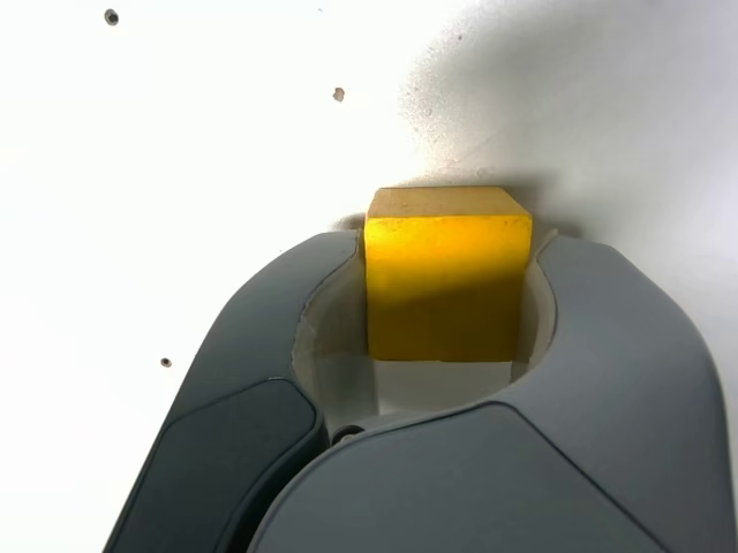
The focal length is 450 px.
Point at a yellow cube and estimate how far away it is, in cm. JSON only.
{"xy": [446, 248], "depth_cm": 10.3}
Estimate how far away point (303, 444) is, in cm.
6.6
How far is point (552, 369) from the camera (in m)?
0.068
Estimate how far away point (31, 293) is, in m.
0.174
